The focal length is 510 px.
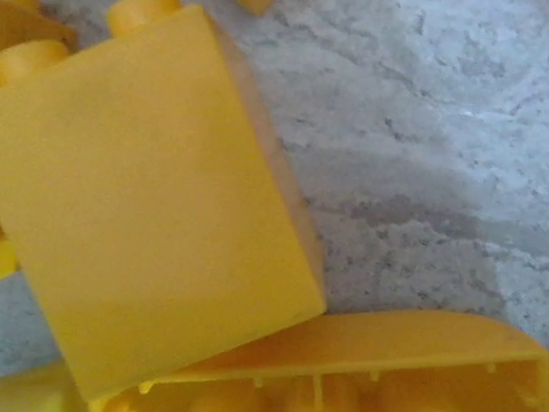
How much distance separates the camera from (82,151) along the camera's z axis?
0.195ft

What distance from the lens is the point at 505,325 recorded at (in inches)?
3.16

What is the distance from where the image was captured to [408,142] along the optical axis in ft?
0.285

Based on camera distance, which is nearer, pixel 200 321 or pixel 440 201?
pixel 200 321

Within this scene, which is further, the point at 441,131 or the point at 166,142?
the point at 441,131

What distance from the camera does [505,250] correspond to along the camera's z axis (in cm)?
8.8

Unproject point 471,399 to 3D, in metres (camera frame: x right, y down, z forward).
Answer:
(0.030, 0.030, 0.077)

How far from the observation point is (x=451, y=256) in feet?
0.293

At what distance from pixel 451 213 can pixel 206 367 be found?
0.159ft

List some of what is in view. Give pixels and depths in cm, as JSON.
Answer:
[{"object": "yellow brick", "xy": [412, 353], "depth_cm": 7.1}, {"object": "table", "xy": [477, 138], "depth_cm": 8.6}]

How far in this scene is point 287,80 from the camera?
0.087 meters

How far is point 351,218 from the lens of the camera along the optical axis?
0.090 metres

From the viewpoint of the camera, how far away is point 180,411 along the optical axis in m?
0.083

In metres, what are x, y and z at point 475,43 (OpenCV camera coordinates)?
(0.034, -0.028, 0.084)

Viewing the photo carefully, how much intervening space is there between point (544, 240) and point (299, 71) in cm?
5.3

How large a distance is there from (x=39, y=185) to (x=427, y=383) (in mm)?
60

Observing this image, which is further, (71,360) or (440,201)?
(440,201)

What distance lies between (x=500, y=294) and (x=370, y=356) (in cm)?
3.3
